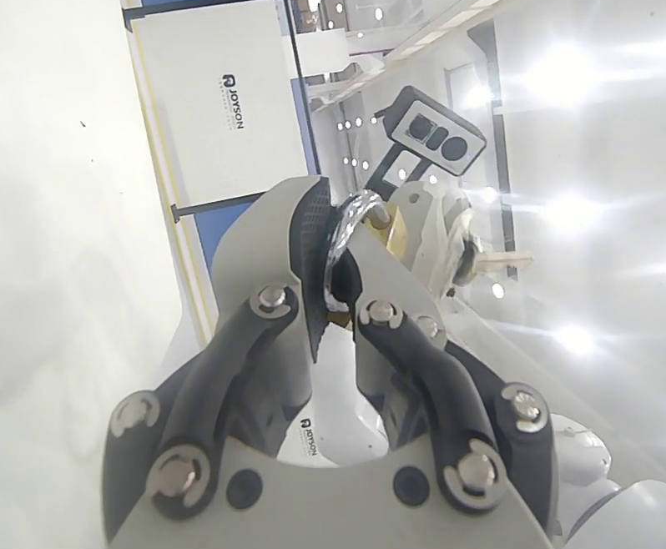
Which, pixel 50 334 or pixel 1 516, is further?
pixel 50 334

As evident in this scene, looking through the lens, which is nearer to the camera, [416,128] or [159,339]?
[416,128]

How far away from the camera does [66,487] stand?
30.3 cm

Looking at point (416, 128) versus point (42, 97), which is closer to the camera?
point (416, 128)

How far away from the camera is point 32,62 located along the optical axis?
0.31m

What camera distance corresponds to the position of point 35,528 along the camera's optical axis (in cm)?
26.1

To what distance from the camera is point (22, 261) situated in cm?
27.9

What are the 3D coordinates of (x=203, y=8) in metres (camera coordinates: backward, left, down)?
(-2.508, 0.904, -1.820)

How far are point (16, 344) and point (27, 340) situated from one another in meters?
0.01

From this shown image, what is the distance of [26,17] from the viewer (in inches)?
11.80

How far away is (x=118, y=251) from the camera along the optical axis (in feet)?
1.50

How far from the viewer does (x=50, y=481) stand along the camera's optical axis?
0.28m

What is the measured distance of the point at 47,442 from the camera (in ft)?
0.94

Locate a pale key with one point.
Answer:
(501, 261)

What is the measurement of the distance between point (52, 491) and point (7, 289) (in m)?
0.14

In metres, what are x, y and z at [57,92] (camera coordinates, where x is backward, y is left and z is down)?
(-0.348, 0.258, -0.167)

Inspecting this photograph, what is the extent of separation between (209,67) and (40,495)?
2962 millimetres

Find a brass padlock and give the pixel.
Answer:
(401,240)

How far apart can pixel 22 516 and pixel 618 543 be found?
0.49m
